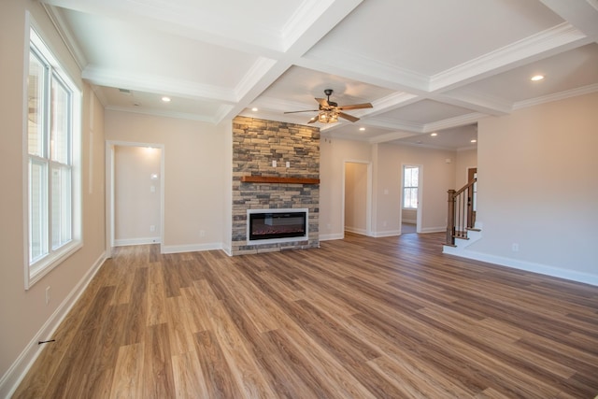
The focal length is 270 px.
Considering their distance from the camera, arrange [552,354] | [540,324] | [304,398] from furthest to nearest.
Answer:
1. [540,324]
2. [552,354]
3. [304,398]

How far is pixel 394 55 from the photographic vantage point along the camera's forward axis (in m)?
3.17

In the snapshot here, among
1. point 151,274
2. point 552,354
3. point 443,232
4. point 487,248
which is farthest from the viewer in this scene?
point 443,232

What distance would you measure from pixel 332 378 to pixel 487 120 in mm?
5407

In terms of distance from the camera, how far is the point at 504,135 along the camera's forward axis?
4.91 m

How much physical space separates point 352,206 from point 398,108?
4.01m

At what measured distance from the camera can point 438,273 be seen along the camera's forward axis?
14.2ft

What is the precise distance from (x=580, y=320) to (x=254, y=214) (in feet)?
15.7

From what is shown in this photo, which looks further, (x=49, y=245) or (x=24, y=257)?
(x=49, y=245)

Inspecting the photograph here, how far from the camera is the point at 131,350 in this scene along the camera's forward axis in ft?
7.03

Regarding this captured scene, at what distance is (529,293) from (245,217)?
4571mm

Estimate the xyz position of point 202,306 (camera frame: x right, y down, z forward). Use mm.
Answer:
(-1065, 1183, 2979)

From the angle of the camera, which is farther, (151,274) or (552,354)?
(151,274)

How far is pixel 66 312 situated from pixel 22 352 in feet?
3.31

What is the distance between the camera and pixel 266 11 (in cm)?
245

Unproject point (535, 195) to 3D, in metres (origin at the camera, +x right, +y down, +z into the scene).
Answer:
(3.96, -0.06, 4.52)

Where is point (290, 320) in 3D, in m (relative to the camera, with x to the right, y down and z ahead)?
(-0.09, 1.20, 2.67)

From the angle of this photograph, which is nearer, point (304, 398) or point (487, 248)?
point (304, 398)

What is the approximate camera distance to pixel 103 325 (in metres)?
2.54

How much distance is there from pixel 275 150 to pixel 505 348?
15.3ft

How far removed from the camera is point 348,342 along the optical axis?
90.4 inches

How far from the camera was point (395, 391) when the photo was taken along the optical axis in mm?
1734

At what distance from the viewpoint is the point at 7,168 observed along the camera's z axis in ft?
5.56
